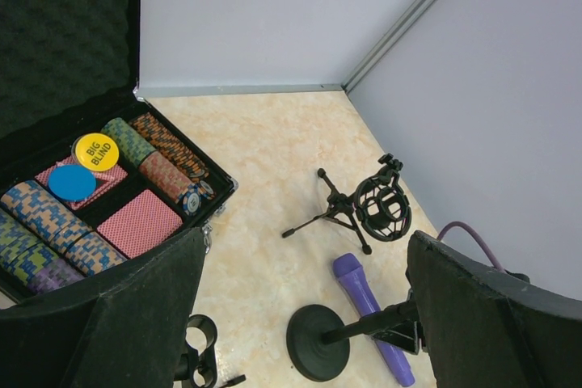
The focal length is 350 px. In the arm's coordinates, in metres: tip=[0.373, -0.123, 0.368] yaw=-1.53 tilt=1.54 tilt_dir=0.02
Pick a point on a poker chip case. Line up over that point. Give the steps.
Poker chip case: at (48, 52)
Spot straight below the gripper: (141, 379)
Offset right in the image: about -0.205 m
Offset up in the image: about 0.284 m
Image right, in the arm's axes = (cos(yaw), sin(yaw)) = (cos(-1.53), sin(-1.53)) = (0.041, -0.999)
Image up, in the arm's axes = (-sin(yaw), cos(yaw)) = (0.999, 0.041)
Move = offset right * image right + offset up * image up = -0.205 * (0.041, -0.999) + 0.284 * (0.999, 0.041) = (0.275, 0.216) m
New position = tip + move = (0.373, -0.123) + (0.275, 0.216) = (0.648, 0.093) m
Distance to move = sqrt(0.275^2 + 0.216^2) = 0.350 m
Already lined up (within 0.02 m)? 0.350 >= 0.02, so no
